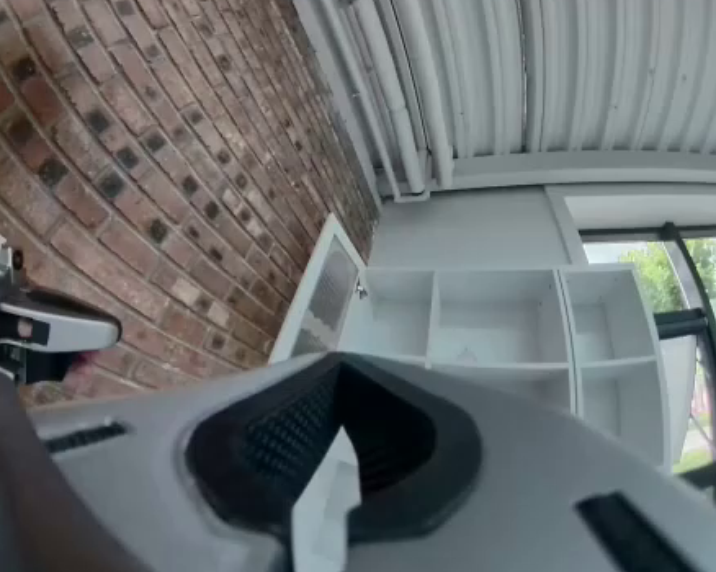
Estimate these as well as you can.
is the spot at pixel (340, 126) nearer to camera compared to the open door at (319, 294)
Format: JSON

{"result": false}

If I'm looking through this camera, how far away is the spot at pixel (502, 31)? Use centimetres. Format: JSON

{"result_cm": 70.1}

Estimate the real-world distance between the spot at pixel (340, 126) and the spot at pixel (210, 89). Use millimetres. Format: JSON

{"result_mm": 703}

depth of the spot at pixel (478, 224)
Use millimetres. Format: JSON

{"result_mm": 1300}

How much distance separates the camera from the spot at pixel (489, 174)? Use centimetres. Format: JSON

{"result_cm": 127.7}

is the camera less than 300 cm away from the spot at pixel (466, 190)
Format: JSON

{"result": true}

